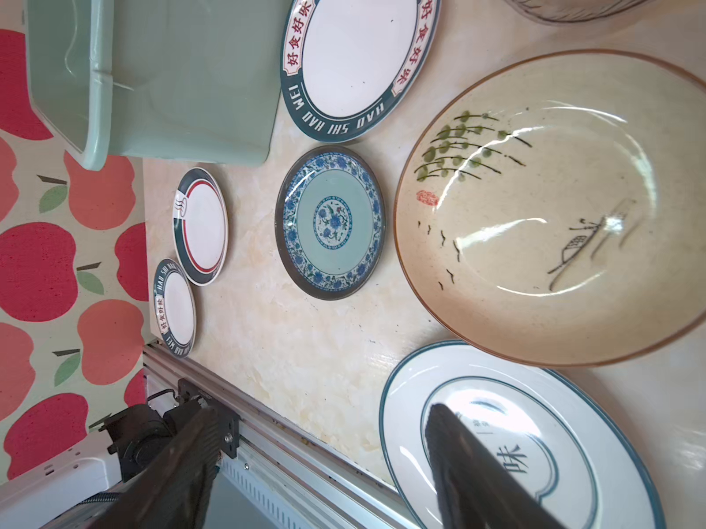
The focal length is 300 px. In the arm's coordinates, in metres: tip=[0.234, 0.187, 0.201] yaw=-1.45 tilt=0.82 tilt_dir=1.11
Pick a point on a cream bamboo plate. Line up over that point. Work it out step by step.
Cream bamboo plate: at (572, 206)
Spot straight below the gripper: (469, 313)
Gap right in the picture ≈ 0.057 m
Gap up in the picture ≈ 0.073 m
Picture right, in the arm's axes = (cos(yaw), sin(yaw)) = (cos(-1.45), sin(-1.45)) = (0.121, -0.993)
Picture up, in the arm's axes = (-sin(yaw), cos(yaw)) = (0.993, 0.121)
Move = gap right × picture right + gap up × picture up = 0.057 × (0.121, -0.993) + 0.073 × (0.993, 0.121) = (0.079, -0.048) m
New position = tip + move = (0.234, 0.187) + (0.079, -0.048) = (0.313, 0.139) m
Length of the move = √(0.079² + (-0.048)²) = 0.092 m
Lined up already (within 0.02 m)? 0.092 ≥ 0.02, so no
